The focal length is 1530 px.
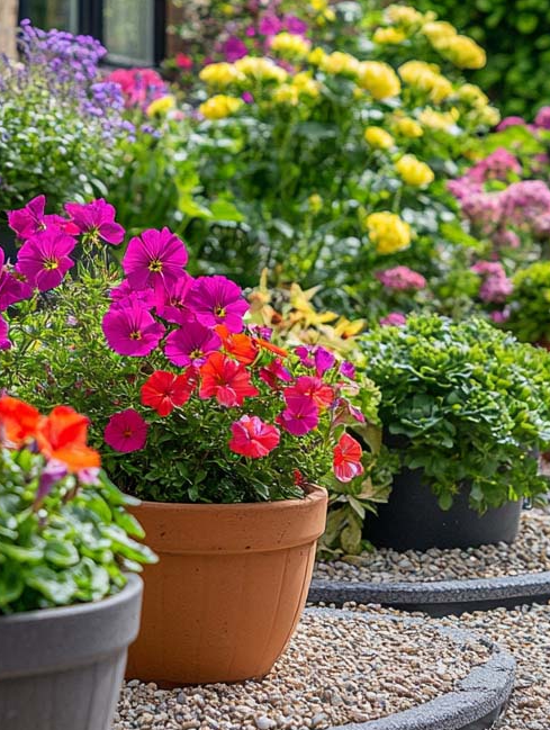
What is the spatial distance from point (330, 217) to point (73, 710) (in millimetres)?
3456

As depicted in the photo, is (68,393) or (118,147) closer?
(68,393)

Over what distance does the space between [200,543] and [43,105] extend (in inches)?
86.6

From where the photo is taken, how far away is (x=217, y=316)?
8.36ft

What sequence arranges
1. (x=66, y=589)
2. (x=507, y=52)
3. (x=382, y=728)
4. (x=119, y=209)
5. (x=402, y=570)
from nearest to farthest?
1. (x=66, y=589)
2. (x=382, y=728)
3. (x=402, y=570)
4. (x=119, y=209)
5. (x=507, y=52)

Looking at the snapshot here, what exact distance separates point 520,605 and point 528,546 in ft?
1.19

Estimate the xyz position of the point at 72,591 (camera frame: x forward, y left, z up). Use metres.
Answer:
(1.80, 0.23, -0.26)

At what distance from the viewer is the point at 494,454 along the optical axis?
11.5 ft

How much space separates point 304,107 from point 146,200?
0.71 m

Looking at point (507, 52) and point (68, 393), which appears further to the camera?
point (507, 52)

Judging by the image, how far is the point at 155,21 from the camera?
24.5 ft

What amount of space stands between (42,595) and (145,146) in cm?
304

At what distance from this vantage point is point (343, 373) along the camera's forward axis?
9.60 ft

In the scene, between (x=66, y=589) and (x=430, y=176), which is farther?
(x=430, y=176)

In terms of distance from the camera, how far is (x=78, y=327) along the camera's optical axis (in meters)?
2.73

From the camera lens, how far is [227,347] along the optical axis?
2502mm

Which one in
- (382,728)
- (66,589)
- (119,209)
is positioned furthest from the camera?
(119,209)

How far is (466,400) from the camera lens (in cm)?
353

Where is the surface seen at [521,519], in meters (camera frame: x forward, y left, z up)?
(4.04, -0.64, -0.40)

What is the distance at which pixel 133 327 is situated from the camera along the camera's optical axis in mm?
2505

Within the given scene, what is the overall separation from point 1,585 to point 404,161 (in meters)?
3.34

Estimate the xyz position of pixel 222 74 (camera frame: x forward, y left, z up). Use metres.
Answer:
(4.94, 0.17, 0.94)

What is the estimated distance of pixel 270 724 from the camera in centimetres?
251
